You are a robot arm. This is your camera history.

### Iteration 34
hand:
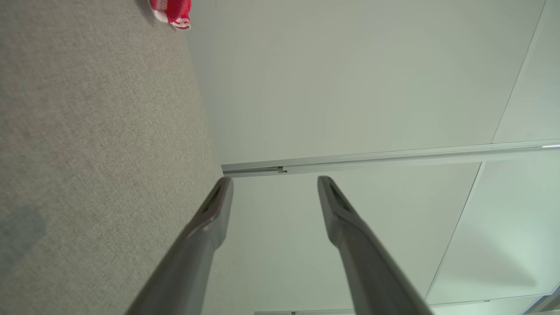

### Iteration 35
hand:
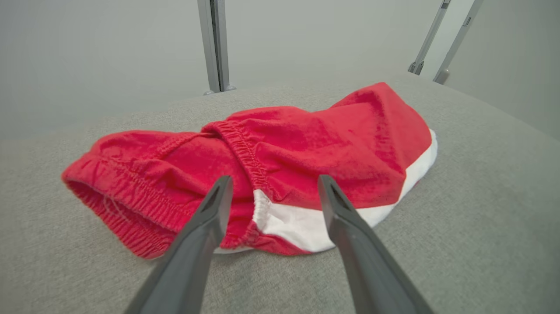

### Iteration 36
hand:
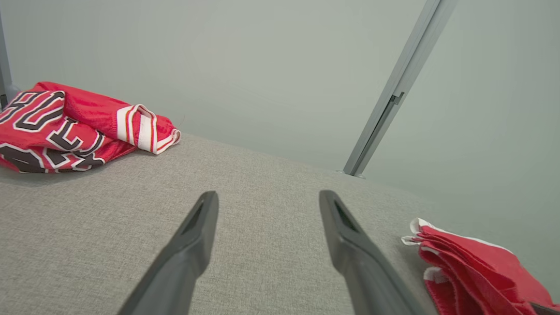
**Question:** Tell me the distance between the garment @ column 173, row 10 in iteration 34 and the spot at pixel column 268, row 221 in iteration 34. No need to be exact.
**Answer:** ~67cm

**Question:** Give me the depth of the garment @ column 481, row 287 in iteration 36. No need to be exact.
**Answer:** About 21cm.

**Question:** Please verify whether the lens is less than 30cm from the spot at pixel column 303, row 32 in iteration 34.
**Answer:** nope

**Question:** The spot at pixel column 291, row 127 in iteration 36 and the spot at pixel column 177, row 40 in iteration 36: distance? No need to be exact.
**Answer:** About 36cm apart.

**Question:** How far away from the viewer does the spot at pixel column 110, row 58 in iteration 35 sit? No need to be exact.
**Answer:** Close to 46cm.

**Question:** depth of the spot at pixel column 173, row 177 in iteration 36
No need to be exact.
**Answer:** Depth: 30cm.

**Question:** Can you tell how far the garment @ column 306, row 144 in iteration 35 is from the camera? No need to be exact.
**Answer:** Looks like 17cm.

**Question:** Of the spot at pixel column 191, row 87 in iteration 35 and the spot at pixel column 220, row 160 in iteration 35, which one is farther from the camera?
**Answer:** The spot at pixel column 191, row 87 in iteration 35 is more distant.

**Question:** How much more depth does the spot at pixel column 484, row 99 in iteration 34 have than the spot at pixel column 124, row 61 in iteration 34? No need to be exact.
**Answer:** Something like 32cm.

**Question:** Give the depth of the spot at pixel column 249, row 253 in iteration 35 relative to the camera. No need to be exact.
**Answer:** Somewhere near 15cm.

